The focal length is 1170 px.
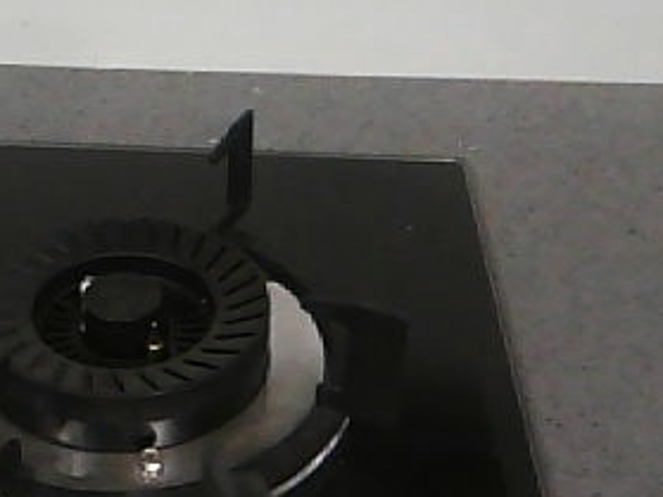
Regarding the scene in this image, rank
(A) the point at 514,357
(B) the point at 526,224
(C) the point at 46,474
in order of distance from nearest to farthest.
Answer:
(C) the point at 46,474, (A) the point at 514,357, (B) the point at 526,224

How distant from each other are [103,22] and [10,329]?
295mm

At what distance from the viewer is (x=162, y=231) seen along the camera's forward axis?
474 mm

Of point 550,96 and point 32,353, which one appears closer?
point 32,353

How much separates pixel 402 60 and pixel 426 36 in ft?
0.063

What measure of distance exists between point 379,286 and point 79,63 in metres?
0.265

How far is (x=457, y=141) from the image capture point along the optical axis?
635 millimetres

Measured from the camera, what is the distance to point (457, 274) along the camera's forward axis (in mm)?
526

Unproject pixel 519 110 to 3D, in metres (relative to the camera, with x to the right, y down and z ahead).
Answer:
(0.102, -0.076, 0.669)

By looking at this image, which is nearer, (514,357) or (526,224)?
(514,357)

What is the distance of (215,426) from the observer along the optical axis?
1.343 ft

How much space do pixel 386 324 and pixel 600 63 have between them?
353 millimetres

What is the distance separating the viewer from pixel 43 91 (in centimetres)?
65.2

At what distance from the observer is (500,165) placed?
0.617 m

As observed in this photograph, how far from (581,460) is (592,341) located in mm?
72

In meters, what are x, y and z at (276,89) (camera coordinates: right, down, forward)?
(-0.031, -0.091, 0.673)

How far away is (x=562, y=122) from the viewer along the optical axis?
658 millimetres

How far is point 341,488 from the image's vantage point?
407 millimetres

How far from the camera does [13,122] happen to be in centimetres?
62.0

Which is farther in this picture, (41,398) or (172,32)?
(172,32)

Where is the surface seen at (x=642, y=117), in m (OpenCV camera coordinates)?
(0.167, -0.071, 0.670)

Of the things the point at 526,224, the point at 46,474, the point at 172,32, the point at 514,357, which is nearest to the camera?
the point at 46,474
